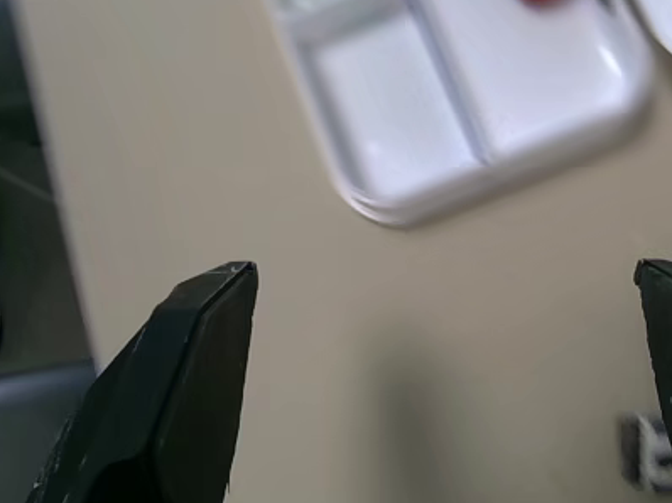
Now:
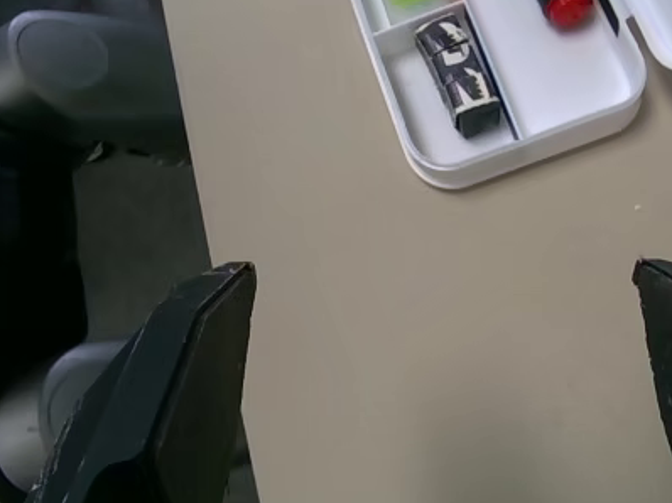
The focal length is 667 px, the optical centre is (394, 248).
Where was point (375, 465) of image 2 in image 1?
out of view
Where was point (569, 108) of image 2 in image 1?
[547, 111]
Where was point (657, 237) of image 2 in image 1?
hidden
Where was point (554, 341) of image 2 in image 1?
[537, 426]
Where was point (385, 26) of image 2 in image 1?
[301, 4]
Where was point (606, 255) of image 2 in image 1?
[601, 308]
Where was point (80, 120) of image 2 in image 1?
out of view
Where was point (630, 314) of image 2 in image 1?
[634, 387]
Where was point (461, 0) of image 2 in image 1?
out of view
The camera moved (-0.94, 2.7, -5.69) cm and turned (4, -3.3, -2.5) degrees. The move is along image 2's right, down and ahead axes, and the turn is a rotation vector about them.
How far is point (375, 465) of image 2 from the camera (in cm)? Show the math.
Match in image 1: out of view, so can't triangulate
Depth by eye ≈ 21.5 cm
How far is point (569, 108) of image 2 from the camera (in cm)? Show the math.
Match in image 1: (547, 111)
Lens distortion: small
Corrected for the turn = (547, 111) rotated by (-4, 3.3, 2.5) degrees = (591, 165)
Parallax in y = 165 − 108 = 57 px
Pixels from centre = 165 − 248 = -83 px
Depth = (focal length × move down − pixels from centre × move ahead) / parallax = (667 × 2.7 − (-83) × (-5.69)) / 57 = (1800.9 − 472.27) / 57 = 1328.63 / 57 = 23.3 cm
